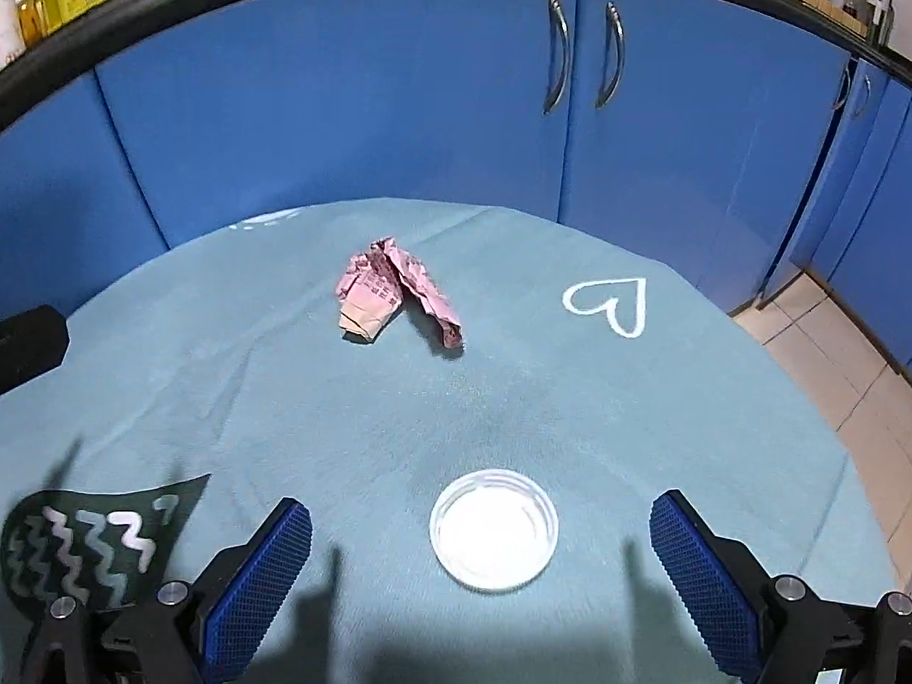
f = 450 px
> width of the white lid?
41 mm.
> Which sits closer to the camera, the white heart seen at (608, 308) or the white lid, in this frame?
The white lid.
> The white lid seen at (494, 524) to the white heart seen at (608, 308), how far?
123 mm.
